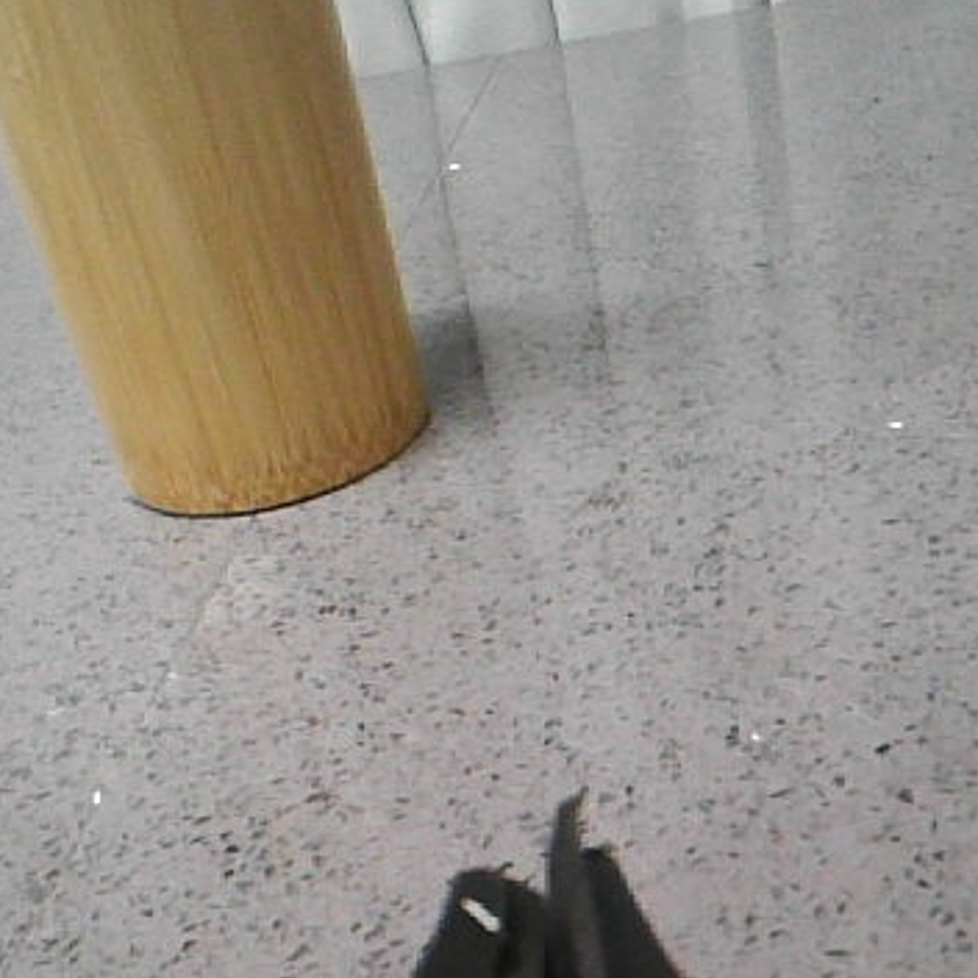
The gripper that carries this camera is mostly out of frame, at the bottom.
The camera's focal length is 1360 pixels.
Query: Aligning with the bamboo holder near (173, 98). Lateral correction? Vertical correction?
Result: 7.2 cm to the left; 6.7 cm up.
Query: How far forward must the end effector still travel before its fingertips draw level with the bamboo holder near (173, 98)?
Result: 19.3 cm.
